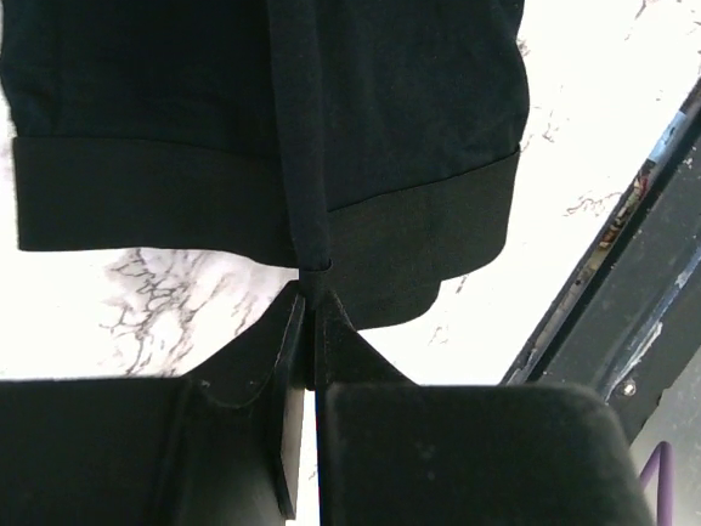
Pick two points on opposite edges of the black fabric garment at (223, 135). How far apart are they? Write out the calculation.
True size ≈ 20.8 cm
Endpoints: (17, 135), (520, 135)
Size in the image = 520 - 17 = 503 px
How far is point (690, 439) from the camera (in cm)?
38.1
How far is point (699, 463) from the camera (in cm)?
39.9
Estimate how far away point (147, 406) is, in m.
0.033
